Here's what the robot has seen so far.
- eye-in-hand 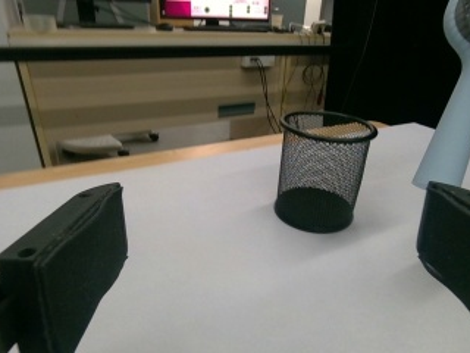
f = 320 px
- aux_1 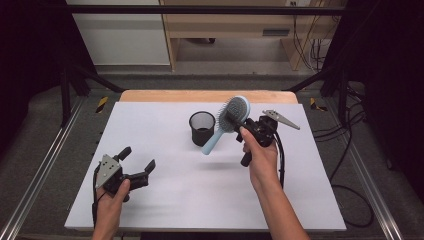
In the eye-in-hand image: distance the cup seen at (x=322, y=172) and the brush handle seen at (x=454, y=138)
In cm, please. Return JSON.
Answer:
{"answer_cm": 10.0}
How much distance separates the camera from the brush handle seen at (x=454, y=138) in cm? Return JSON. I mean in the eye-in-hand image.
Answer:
{"answer_cm": 22.2}
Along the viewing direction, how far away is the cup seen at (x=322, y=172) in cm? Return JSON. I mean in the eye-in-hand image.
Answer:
{"answer_cm": 28.0}
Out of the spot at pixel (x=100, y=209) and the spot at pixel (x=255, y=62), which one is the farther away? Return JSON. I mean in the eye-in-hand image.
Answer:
{"answer": "spot at pixel (x=255, y=62)"}
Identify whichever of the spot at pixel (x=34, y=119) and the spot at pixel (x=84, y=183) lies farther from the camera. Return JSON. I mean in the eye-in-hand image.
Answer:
{"answer": "spot at pixel (x=34, y=119)"}
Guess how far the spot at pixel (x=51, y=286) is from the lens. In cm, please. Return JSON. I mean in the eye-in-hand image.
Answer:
{"answer_cm": 6.1}
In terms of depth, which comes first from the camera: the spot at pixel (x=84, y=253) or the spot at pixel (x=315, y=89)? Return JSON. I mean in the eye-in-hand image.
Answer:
{"answer": "spot at pixel (x=84, y=253)"}
